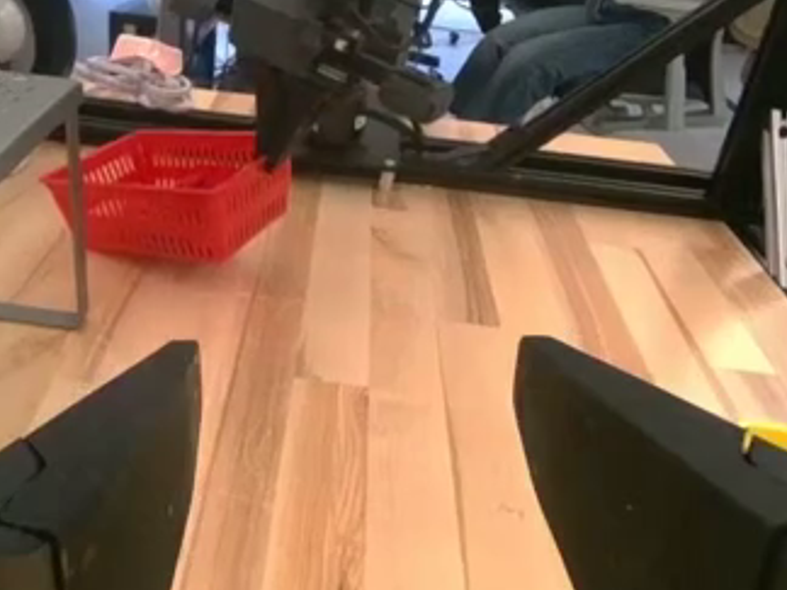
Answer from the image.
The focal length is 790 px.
Is the gripper on the left-hand side of the red basket at <197, 202>?
=> no
After a forward step of 50 centimeters, would the gripper's fingertips sit short of the red basket at <197, 202>?
=> no
